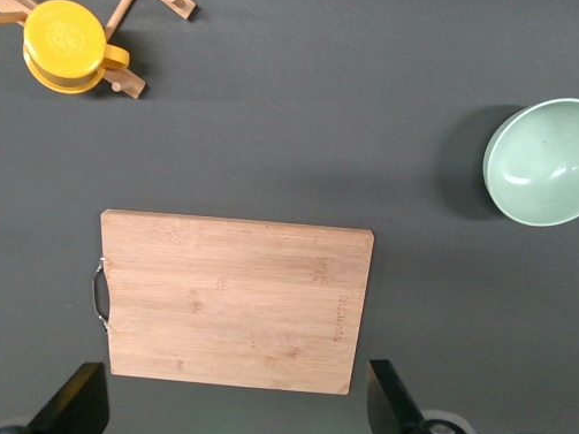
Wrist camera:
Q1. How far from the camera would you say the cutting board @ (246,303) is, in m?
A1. Depth: 0.569 metres.

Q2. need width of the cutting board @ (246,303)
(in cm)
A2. I'd put it at 32.5 centimetres.

